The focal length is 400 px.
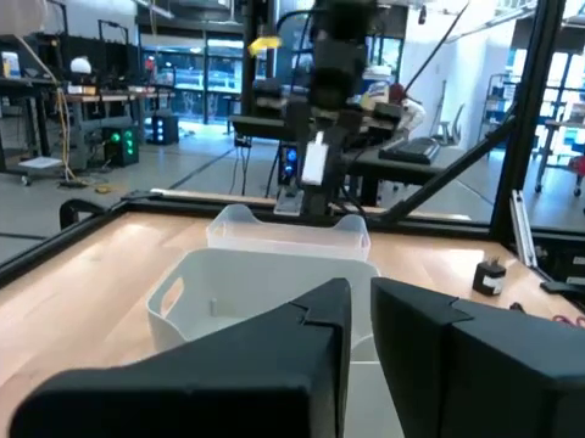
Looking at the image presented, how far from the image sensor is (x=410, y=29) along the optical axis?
3.751 m

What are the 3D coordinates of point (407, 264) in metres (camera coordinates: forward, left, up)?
(0.644, -0.192, -0.076)

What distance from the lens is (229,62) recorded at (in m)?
4.534

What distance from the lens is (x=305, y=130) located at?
1.558 ft

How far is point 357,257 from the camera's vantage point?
1.566 feet

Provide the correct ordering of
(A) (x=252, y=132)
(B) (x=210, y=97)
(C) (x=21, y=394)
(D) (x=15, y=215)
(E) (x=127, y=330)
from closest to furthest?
(C) (x=21, y=394) < (E) (x=127, y=330) < (A) (x=252, y=132) < (D) (x=15, y=215) < (B) (x=210, y=97)

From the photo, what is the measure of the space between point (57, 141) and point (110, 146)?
0.598 metres

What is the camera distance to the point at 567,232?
803mm

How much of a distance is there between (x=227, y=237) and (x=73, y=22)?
456.7 cm

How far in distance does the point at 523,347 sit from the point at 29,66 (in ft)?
16.062

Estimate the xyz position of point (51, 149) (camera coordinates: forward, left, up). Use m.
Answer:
(4.497, 2.633, 0.769)

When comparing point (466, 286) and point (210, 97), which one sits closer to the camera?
point (466, 286)

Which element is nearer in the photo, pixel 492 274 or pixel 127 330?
pixel 127 330

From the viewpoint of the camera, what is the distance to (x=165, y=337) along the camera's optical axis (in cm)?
33.4

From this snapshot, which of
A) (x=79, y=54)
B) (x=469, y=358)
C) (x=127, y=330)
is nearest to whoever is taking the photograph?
(x=469, y=358)

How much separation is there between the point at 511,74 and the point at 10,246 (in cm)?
441.8

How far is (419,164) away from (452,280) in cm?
69.4

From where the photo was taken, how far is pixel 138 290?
1.714 feet

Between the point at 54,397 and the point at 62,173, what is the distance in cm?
496.6

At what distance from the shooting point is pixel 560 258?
2.552 feet

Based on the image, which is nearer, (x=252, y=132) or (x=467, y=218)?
(x=467, y=218)

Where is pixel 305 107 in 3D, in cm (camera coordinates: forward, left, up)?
(47.2, -1.6, 13.3)

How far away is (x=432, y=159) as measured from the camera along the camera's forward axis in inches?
48.67
